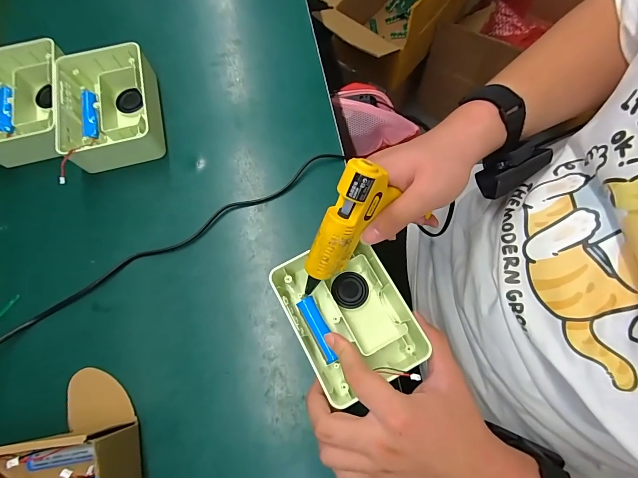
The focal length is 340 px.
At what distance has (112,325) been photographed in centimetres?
36.8

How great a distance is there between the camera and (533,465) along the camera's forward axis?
279 mm

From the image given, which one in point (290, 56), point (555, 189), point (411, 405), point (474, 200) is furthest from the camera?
point (290, 56)

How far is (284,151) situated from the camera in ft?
1.406

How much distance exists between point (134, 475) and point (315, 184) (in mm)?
340

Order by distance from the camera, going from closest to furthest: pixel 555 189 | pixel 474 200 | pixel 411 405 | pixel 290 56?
pixel 411 405
pixel 555 189
pixel 474 200
pixel 290 56

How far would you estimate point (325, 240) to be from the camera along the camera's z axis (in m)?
0.299

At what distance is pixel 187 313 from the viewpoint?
0.372 m

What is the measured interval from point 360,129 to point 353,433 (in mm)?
533

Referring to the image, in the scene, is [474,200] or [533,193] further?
[474,200]

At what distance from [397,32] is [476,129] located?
931mm

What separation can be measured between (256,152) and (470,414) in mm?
357

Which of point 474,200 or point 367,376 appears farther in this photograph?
point 474,200

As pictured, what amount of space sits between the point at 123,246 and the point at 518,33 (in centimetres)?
126.5

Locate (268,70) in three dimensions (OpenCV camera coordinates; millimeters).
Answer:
(-69, -232, 470)

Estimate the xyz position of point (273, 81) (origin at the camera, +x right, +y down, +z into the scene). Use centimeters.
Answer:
(-6.2, -21.3, 46.3)

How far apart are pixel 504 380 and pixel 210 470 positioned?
307 millimetres

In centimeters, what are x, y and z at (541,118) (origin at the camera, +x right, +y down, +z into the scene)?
(23.2, -12.6, 35.6)

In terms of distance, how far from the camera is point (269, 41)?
18.98 inches

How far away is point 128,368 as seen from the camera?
0.357m

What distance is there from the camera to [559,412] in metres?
0.333

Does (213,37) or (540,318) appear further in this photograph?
(213,37)

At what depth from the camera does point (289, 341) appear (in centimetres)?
35.9
